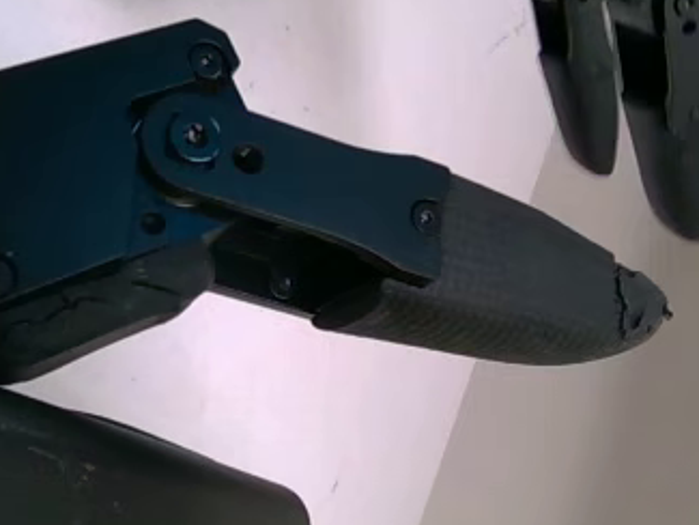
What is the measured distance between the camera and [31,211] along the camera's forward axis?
77 millimetres

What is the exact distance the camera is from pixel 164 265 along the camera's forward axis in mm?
85

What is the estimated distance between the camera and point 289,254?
98 millimetres

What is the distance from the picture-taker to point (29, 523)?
6.4 cm

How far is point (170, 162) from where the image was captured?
8.4 centimetres

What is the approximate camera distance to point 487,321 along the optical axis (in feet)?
0.329

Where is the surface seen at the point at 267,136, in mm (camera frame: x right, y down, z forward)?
(-9, -13, 90)

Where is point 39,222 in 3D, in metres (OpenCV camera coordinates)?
(-0.029, -0.004, 0.078)

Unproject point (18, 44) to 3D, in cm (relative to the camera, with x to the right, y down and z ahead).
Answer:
(-8.6, -5.7, 21.3)

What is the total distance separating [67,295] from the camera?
3.14 inches

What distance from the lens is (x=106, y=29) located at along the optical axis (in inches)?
9.38

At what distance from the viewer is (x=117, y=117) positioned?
84 millimetres
